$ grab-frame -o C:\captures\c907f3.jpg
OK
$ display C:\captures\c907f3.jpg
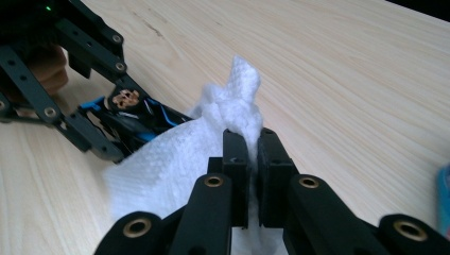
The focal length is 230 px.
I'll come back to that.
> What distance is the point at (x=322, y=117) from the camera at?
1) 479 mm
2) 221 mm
2
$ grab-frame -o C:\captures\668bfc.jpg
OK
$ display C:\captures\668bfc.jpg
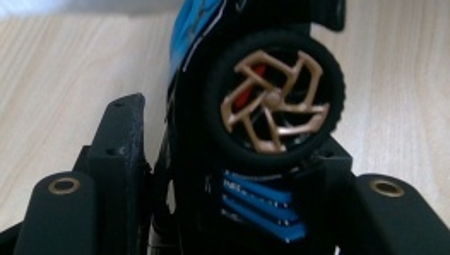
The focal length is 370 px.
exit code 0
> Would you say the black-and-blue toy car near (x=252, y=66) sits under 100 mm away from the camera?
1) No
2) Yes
2
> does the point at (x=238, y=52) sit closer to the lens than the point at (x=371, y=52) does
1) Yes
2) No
1
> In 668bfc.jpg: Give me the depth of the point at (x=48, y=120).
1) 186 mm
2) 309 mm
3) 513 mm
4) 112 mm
1
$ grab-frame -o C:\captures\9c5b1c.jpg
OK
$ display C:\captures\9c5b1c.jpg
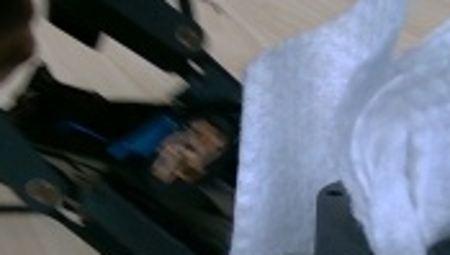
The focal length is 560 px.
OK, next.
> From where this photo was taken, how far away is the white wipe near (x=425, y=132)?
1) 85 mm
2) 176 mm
1
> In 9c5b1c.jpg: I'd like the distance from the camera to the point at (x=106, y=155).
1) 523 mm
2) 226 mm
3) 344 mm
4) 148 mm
4
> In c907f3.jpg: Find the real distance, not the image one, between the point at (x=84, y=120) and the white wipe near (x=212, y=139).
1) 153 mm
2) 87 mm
2
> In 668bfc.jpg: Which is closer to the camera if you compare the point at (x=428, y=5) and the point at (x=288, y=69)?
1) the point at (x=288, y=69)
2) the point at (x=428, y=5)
1
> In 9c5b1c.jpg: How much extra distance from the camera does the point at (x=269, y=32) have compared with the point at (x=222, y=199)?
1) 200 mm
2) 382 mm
1
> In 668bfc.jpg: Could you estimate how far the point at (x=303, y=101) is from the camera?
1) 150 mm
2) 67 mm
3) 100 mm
2
